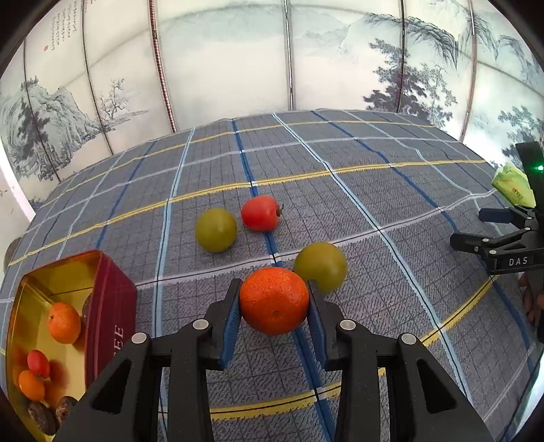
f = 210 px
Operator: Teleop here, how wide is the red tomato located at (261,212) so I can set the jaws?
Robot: 3.4 centimeters
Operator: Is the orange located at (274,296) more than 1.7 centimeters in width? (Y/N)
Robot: Y
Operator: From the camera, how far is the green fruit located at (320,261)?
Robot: 12.7 centimeters
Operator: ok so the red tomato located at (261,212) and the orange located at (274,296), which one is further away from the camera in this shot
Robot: the red tomato
